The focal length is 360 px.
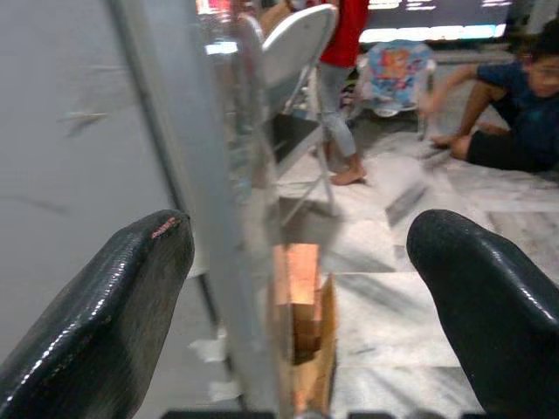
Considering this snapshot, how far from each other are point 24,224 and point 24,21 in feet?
0.486

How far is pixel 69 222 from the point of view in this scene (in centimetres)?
26.2

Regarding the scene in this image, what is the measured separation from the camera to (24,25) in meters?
0.185

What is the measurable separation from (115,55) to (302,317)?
28.84 inches

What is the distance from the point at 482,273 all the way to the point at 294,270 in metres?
0.825

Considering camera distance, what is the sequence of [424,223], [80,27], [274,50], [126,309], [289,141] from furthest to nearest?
[289,141] > [274,50] > [80,27] > [424,223] > [126,309]

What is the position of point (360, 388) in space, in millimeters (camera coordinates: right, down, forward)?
(189, 417, 838)

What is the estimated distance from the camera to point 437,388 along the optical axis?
830 millimetres

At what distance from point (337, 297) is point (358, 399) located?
0.290 metres

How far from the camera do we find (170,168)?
0.774 feet

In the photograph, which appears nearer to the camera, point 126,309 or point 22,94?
point 126,309

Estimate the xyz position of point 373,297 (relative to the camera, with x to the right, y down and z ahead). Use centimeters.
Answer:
(27.0, 25.0, 103.5)

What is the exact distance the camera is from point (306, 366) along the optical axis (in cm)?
86.6

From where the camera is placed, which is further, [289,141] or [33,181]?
[289,141]

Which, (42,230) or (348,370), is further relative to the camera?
(348,370)

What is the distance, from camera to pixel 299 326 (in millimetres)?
849

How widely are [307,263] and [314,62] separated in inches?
24.94

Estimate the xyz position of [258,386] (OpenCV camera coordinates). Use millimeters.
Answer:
(-24, 200, 407)

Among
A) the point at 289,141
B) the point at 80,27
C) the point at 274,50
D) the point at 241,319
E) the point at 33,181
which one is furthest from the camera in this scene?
the point at 289,141

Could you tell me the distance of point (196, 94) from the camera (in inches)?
8.30

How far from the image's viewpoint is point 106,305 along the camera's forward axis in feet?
0.199

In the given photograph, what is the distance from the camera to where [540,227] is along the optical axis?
125.4 centimetres
